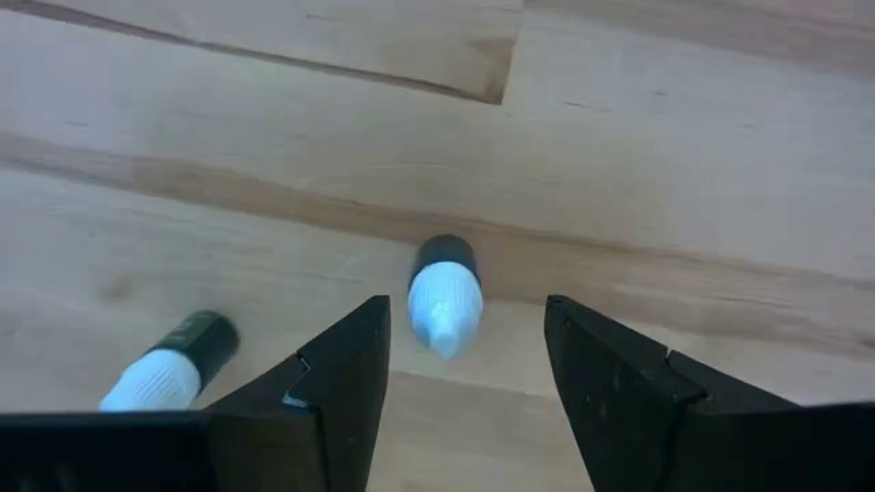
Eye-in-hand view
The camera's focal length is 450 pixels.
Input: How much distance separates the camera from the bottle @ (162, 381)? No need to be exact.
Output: about 11 centimetres
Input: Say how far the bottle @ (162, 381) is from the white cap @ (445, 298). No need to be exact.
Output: about 8 centimetres
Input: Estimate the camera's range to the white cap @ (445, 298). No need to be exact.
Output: about 10 centimetres
